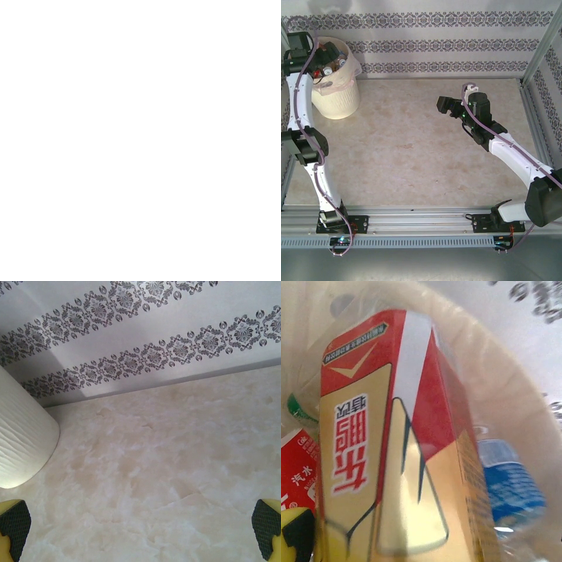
fingers to the blue-labelled bottle @ column 510, row 486 how far
Use centimetres. No need to be exact.
Answer:
5
What's the distance from the claw tips to the red-and-gold labelled bottle @ column 396, row 467 (centimetres)? No need to be exact.
Answer:
3
